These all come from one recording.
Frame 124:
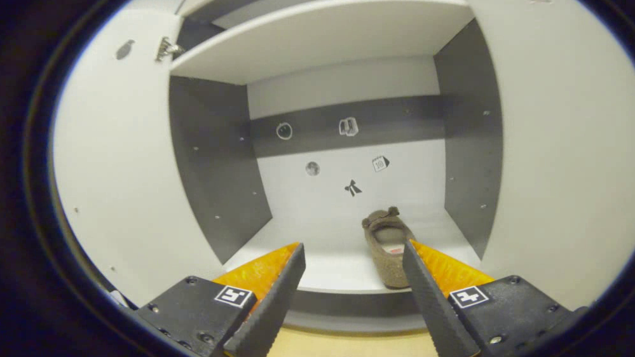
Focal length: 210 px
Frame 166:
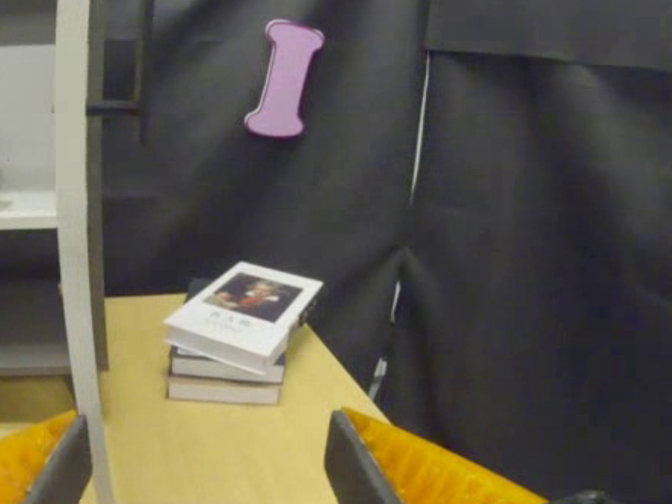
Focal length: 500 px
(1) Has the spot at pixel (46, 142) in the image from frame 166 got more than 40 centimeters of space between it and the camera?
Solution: yes
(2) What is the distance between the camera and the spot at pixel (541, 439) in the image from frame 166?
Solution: That's 97 centimeters.
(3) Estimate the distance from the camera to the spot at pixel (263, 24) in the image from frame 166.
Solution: Maybe 99 centimeters.
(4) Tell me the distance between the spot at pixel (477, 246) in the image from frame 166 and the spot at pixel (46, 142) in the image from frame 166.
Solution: It comes to 96 centimeters.
